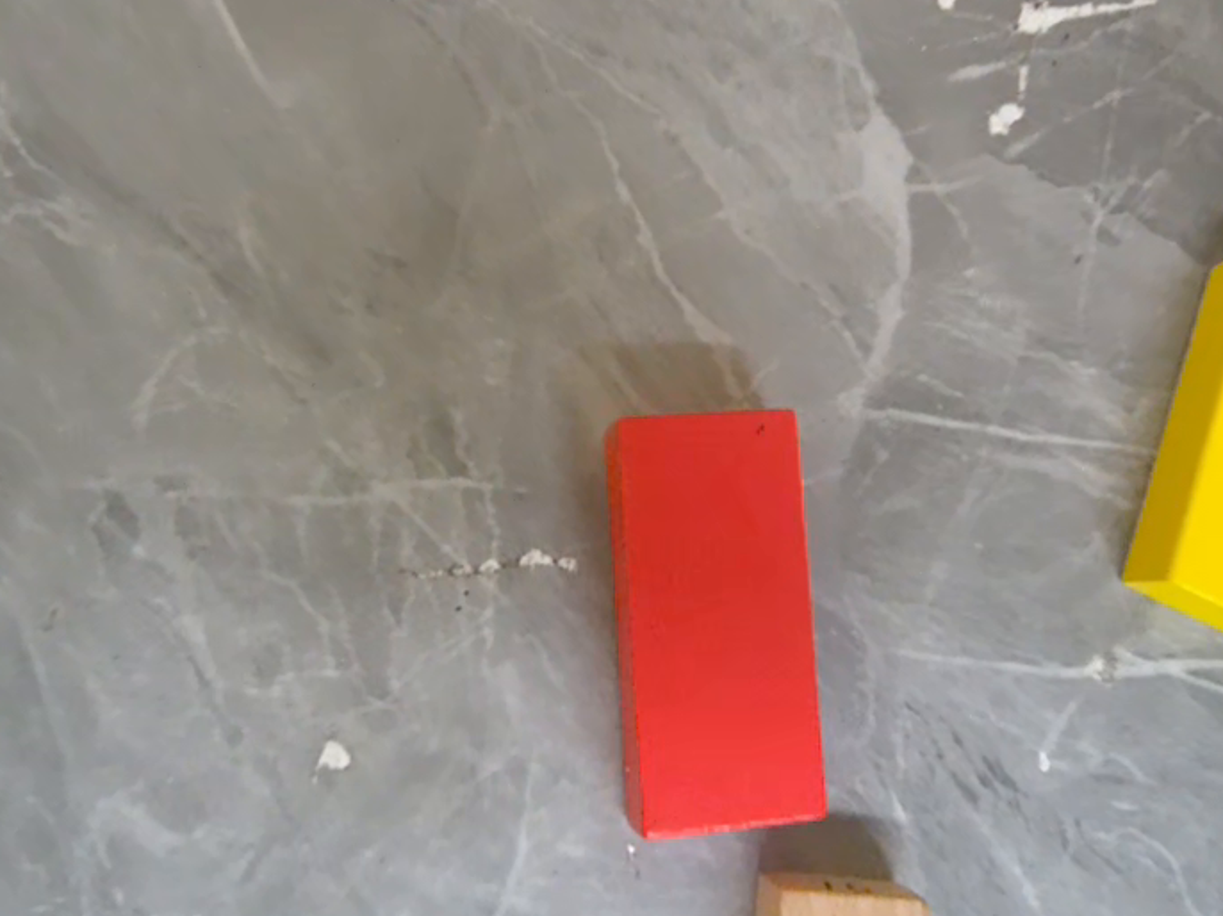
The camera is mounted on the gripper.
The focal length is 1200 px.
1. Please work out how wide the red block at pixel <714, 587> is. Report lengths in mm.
30
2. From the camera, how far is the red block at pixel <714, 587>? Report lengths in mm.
186
